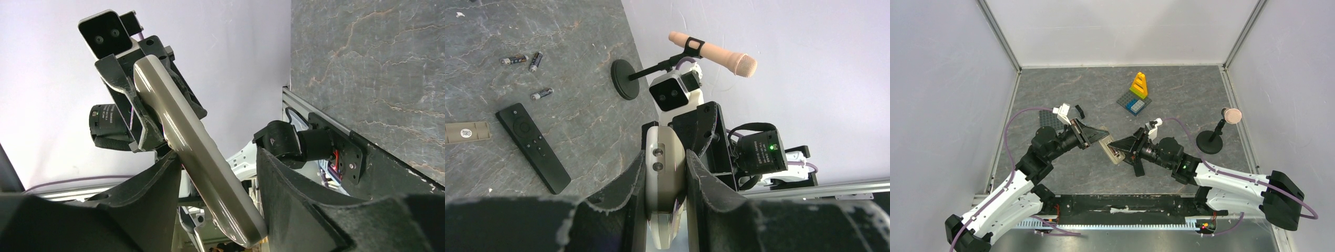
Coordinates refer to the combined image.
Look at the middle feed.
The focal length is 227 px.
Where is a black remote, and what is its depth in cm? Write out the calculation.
Position in the image: (532, 148)
Opposite edges: (508, 107), (562, 190)
Apparent size = √((562 - 508)² + (190 - 107)²) = 99 px
True size ≈ 15.1 cm
Distance = focal length × true size / apparent size = 227 × 15.1 / 99 = 34.6 cm
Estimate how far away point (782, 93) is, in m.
0.73
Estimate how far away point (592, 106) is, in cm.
49.2
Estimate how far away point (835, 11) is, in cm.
62.5
